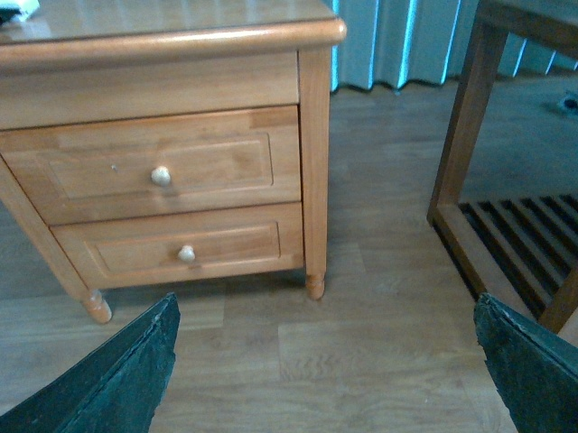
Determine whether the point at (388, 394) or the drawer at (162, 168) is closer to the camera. The closer one is the drawer at (162, 168).
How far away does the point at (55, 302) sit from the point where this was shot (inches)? Somewhere near 28.7 inches.
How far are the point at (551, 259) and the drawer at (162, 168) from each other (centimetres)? Around 72.7 centimetres.
